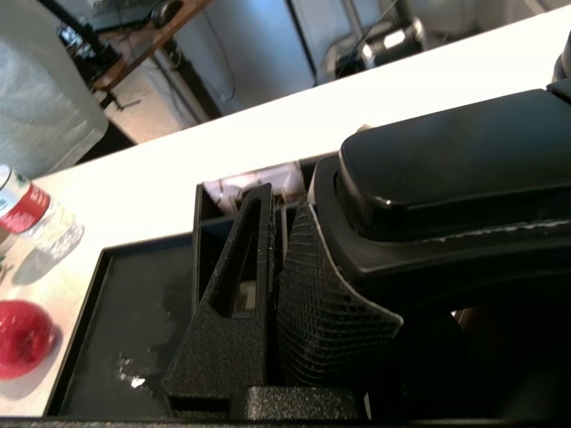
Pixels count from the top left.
(1) Is point <55, 207> more remote from the camera than point <372, 187>? Answer in JSON.
Solution: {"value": true}
(2) How far back from the lens is point <127, 283> (centimetres)? Answer in JSON.
Solution: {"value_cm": 43.3}
(3) is point <134, 290> nearer to camera compared to point <221, 210>
Answer in JSON.
Solution: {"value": false}
(4) Judge whether point <129, 220> lies more than 40cm away from the camera. Answer in JSON.
Solution: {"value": true}
